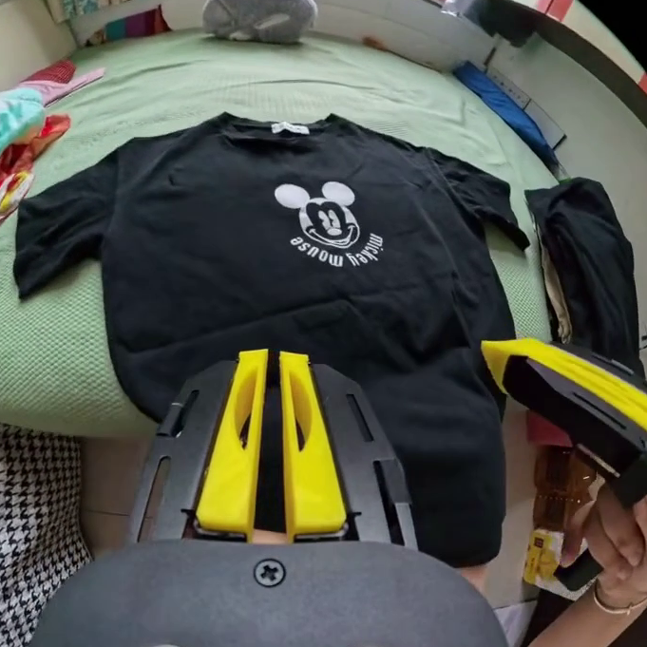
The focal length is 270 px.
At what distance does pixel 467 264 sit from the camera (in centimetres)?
45.3

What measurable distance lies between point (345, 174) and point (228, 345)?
1.223ft

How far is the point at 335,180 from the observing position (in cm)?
44.8

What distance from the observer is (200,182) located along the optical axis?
0.369 metres

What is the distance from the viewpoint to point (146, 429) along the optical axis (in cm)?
29.4

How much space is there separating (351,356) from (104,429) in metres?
0.375

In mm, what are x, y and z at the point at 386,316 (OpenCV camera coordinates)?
(88, -11, 373)

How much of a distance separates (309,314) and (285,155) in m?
0.315

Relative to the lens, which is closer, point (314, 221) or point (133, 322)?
point (133, 322)

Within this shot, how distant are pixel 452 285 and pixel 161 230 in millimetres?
451

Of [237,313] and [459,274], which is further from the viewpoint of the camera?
[459,274]

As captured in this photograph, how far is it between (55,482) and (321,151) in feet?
3.341

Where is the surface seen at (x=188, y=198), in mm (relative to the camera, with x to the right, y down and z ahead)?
(-195, -201, 355)

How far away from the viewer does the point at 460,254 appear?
45.7 cm

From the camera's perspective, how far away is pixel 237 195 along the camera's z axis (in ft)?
1.254

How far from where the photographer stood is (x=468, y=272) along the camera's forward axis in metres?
0.447

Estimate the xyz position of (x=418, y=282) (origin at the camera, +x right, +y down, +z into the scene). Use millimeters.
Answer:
(147, -65, 406)

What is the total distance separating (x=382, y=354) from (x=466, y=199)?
15.93 inches

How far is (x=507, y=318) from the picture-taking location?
438mm

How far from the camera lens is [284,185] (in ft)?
1.358

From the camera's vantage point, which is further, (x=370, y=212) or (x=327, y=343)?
(x=370, y=212)
